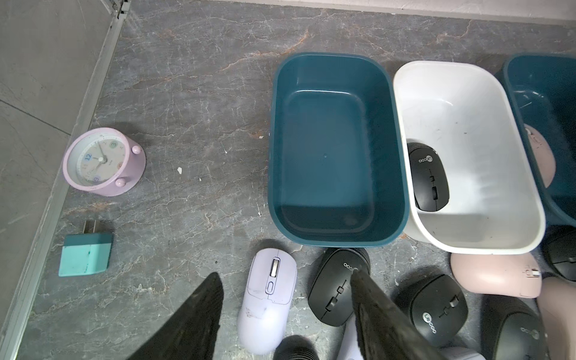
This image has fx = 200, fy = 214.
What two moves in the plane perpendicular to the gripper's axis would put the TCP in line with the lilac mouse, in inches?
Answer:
Approximately 0.9 inches to the left and 5.3 inches down.
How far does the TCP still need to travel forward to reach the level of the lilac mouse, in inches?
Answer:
Around 3.2 inches forward.
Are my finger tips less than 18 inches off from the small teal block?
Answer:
yes
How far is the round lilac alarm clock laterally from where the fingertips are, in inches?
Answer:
Close to 9.9 inches to the left.
